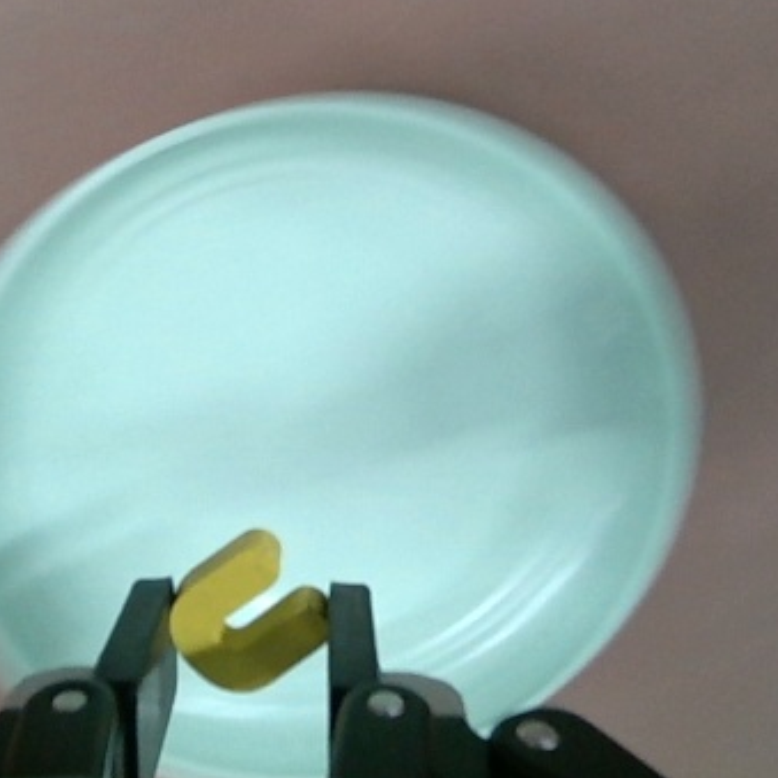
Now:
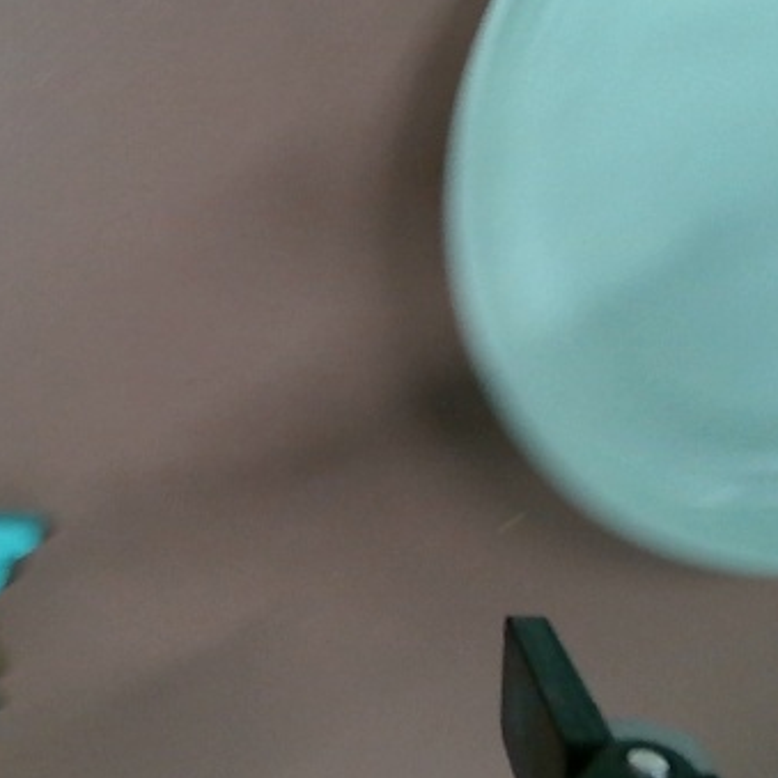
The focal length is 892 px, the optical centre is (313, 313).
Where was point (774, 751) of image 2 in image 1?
out of view
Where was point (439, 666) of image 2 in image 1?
out of view
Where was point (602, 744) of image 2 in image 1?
on the gripper
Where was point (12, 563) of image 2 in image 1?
out of view
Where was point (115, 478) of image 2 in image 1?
out of view
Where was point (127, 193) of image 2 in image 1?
out of view
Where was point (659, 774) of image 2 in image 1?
on the gripper
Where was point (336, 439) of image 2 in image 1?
out of view
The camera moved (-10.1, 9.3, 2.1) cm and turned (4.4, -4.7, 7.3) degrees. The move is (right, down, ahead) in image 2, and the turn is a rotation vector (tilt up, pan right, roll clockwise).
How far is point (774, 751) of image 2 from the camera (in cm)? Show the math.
Same point in image 1: out of view, so can't triangulate
Estimated depth ~ 27.1 cm
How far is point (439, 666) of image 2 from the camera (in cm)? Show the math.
Same point in image 1: out of view, so can't triangulate
Estimated depth ~ 25.4 cm
